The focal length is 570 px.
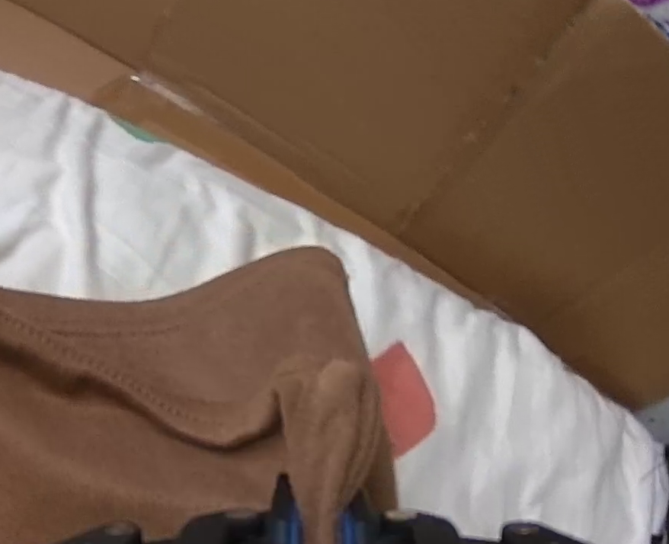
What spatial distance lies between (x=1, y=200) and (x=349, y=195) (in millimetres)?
221

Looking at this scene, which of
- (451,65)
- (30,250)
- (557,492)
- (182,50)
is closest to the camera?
(30,250)

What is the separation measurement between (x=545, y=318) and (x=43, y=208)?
0.33 metres

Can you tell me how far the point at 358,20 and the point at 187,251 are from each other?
0.18m

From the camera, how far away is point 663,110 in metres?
0.28

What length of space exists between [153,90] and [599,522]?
410 mm

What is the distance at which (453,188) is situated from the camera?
1.149 ft

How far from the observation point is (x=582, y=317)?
0.37m

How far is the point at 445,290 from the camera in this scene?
0.34m

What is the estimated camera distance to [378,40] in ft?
1.10

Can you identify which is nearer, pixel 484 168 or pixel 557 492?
pixel 557 492

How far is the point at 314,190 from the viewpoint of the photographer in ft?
1.23

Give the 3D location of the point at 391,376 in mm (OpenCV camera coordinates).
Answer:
(29, 52, 280)

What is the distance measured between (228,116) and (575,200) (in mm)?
236

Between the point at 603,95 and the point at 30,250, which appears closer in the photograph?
the point at 30,250

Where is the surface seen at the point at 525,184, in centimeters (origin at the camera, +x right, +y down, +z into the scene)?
(11.7, -5.6, 33.1)

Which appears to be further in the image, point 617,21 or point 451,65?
point 451,65

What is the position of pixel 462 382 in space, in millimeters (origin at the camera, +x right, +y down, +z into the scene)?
(70, 60, 299)

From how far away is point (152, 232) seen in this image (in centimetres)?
27.2

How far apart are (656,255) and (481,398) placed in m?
0.16

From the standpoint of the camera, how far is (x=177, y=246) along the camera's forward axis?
27.4 centimetres

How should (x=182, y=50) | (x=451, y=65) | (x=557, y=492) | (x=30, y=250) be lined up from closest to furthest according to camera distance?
(x=30, y=250)
(x=557, y=492)
(x=451, y=65)
(x=182, y=50)

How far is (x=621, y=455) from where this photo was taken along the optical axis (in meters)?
0.32
